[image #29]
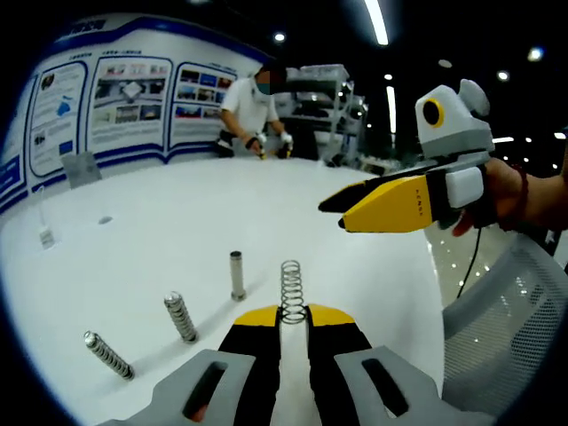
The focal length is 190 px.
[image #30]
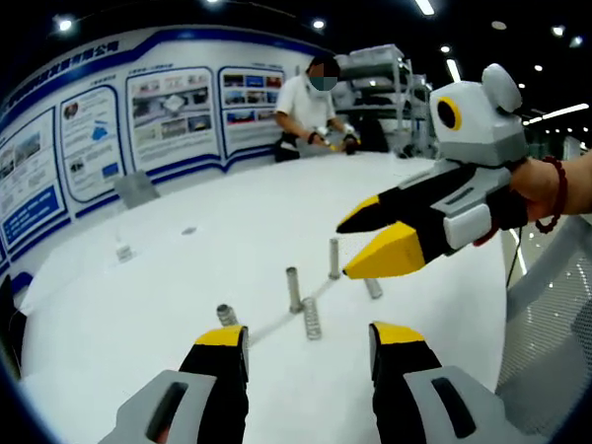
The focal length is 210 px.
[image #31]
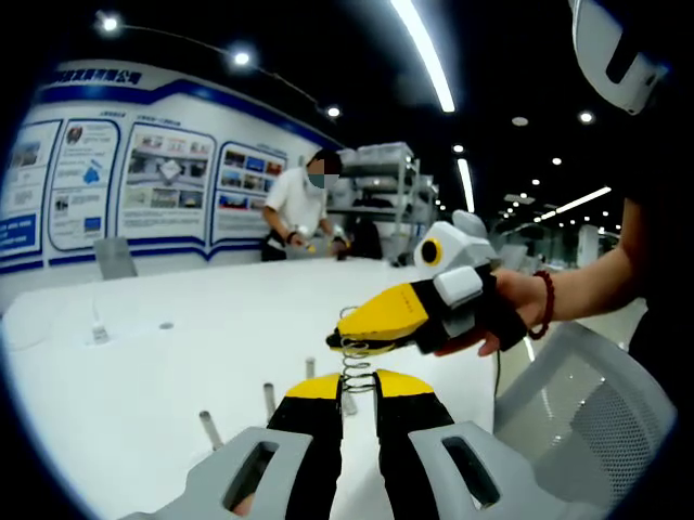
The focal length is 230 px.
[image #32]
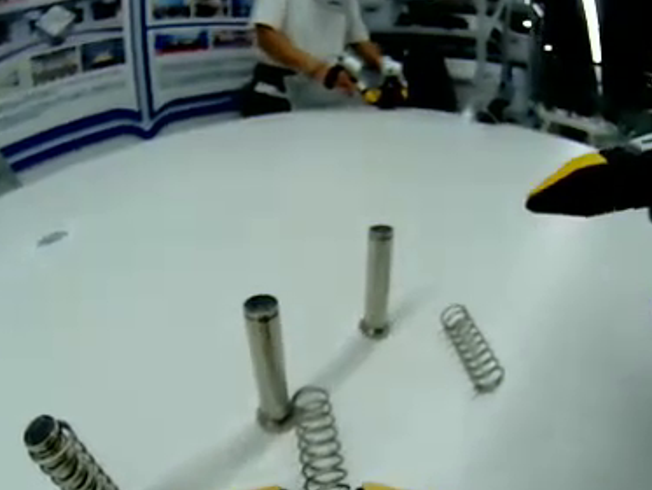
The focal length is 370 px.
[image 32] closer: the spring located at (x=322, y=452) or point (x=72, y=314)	The spring located at (x=322, y=452)
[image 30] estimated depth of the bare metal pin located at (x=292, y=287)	0.21 m
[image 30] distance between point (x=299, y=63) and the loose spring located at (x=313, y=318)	3.30 m
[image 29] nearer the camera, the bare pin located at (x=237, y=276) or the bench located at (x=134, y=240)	The bare pin
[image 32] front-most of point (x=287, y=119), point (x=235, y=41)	Point (x=287, y=119)
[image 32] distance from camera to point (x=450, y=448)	0.12 m
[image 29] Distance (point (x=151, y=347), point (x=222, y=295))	0.10 m
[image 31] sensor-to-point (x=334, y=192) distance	2.87 m
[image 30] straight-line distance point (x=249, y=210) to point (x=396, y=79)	2.14 m
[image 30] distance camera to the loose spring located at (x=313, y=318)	0.21 m
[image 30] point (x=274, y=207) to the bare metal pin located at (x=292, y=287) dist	0.36 m
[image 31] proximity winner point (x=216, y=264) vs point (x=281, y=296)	Point (x=281, y=296)
